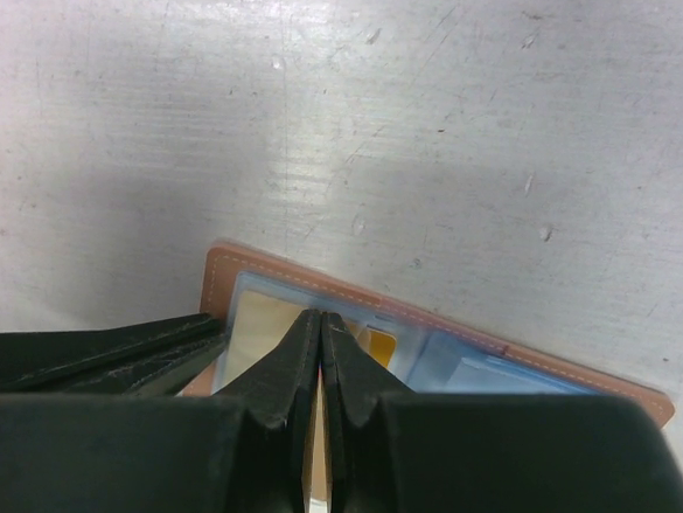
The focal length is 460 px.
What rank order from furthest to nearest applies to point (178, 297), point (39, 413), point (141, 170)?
point (178, 297)
point (141, 170)
point (39, 413)

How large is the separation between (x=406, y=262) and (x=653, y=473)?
0.112 meters

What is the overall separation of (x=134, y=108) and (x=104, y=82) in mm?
11

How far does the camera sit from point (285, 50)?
0.119m

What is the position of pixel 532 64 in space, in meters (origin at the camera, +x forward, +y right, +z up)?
(0.112, 0.046, 0.046)

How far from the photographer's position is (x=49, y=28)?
0.126 meters

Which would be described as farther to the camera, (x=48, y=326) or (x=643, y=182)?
(x=48, y=326)

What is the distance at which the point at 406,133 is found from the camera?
0.409ft

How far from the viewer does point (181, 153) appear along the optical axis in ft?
0.450

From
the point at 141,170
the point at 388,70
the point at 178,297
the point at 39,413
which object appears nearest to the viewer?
the point at 39,413

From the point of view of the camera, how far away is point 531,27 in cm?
10.9

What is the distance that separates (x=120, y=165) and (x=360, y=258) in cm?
8.1

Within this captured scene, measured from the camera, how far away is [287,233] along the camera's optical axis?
14.4cm

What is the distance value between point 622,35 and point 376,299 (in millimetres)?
93

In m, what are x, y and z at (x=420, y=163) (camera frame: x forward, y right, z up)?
(0.127, 0.022, 0.026)

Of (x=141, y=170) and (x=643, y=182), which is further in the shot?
(x=141, y=170)

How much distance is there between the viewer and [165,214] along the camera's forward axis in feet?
0.485

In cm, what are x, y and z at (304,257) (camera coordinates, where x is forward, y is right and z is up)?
(14.7, -1.2, 0.0)

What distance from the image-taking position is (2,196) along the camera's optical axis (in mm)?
155

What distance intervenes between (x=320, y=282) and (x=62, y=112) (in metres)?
0.095

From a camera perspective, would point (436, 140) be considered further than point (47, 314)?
No

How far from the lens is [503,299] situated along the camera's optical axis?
0.143 m
